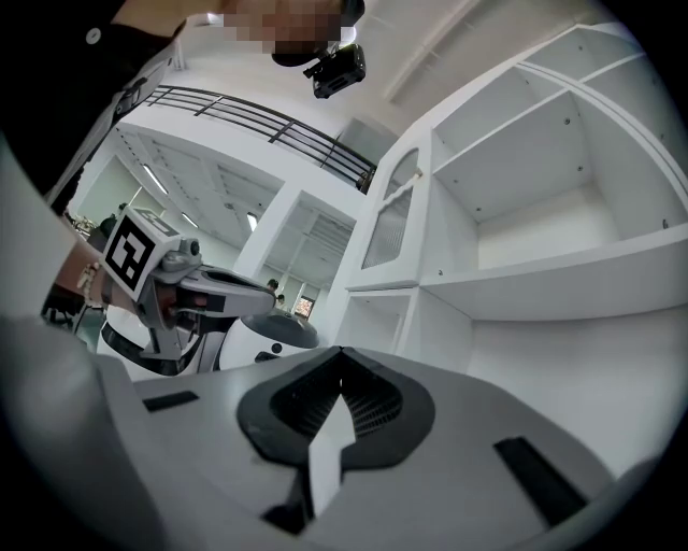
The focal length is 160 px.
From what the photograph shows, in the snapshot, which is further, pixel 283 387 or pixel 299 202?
pixel 299 202

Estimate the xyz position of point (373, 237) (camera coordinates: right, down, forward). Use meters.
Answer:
(0.095, -0.108, 0.533)

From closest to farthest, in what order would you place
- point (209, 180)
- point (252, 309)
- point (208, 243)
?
1. point (252, 309)
2. point (209, 180)
3. point (208, 243)

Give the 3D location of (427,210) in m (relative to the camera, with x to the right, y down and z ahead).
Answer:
(0.179, -0.129, 0.323)

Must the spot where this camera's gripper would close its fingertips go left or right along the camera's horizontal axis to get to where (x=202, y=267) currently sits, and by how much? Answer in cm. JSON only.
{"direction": "left", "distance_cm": 17.8}

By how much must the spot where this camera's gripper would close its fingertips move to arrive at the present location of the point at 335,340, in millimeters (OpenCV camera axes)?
(-21, 162, 366)

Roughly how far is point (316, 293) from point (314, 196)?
4.315 m

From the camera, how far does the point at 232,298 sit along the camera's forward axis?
14.9cm

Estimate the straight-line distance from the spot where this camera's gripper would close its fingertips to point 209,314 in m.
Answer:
0.137

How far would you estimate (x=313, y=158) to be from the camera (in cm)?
223.7

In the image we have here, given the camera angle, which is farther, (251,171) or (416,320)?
(251,171)

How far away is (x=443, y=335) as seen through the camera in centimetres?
28.5

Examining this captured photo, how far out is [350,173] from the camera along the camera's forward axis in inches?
98.46

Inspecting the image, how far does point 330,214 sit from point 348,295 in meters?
1.806

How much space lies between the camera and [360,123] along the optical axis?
9.220 ft

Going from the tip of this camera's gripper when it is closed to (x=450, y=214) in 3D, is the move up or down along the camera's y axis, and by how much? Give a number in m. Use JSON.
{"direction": "up", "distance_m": 0.194}

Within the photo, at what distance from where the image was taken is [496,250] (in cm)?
36.0

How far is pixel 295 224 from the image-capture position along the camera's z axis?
2.813 metres

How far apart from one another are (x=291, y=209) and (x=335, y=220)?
665 mm

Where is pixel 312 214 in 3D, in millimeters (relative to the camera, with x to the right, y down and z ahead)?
(-491, -826, 2354)

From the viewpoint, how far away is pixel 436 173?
36.4 centimetres

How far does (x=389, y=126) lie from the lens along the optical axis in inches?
108.82

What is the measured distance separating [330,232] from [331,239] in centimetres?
20.6

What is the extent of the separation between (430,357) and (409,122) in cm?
461.3

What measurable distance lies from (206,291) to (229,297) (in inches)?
0.93

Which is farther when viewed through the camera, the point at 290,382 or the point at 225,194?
the point at 225,194

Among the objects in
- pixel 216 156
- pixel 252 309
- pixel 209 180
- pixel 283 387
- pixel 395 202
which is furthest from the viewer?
pixel 209 180
